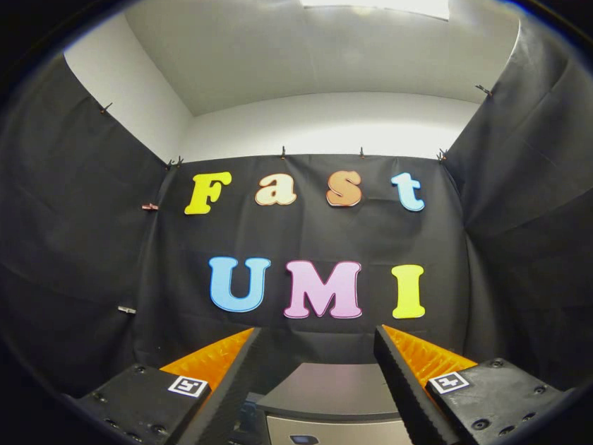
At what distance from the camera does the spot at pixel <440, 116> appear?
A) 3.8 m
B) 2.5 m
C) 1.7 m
C) 1.7 m
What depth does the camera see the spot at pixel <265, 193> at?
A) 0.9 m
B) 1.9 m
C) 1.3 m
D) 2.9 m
C) 1.3 m
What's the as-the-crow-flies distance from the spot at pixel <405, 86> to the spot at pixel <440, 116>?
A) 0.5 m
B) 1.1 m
A) 0.5 m
